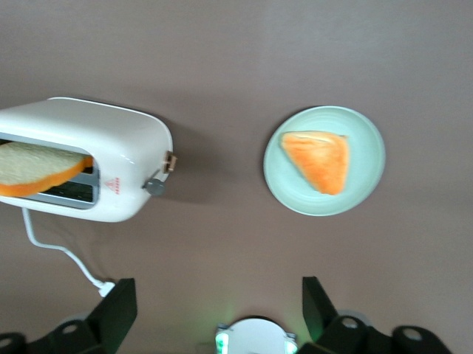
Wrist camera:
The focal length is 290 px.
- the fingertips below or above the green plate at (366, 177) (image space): below
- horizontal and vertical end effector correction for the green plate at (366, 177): right 0.230 m, up 0.009 m
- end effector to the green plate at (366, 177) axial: 0.350 m
